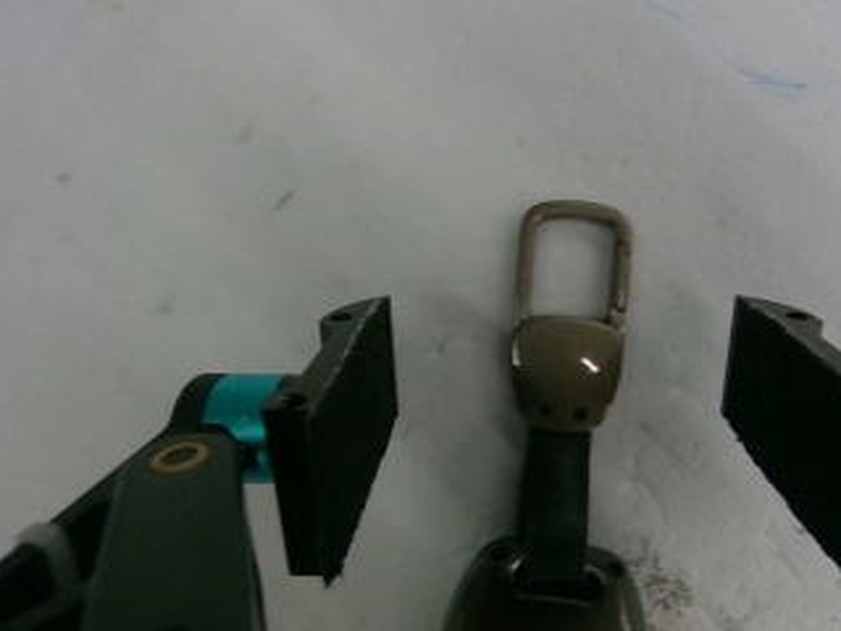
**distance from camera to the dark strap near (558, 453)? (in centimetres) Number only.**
10.5

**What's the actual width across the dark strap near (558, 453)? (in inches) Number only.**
0.5

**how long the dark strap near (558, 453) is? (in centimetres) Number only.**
2.7

